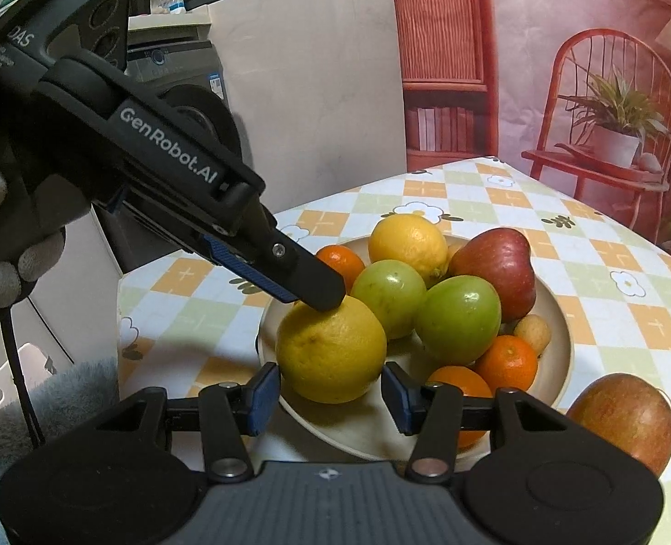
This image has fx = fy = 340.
Prompt: Give me the depth of point 432,266. No need to be exact.
Response: around 8 inches

Prompt: Give me the depth of point 222,32. No need to be exact.
Response: around 37 inches

Prompt: Give me the depth of point 180,415. No need to be exact.
Response: around 3 inches

Prompt: Give me the depth of the yellow lemon near 331,350. No need to be exact.
Response: around 5 inches

Prompt: Give me the depth of the beige plate near 560,350. No need to be exact.
Response: around 6 inches

Prompt: Give me the depth of point 313,400. No need to be exact.
Response: around 5 inches

Prompt: What's the depth to point 574,292? No need to be exact.
Response: around 9 inches

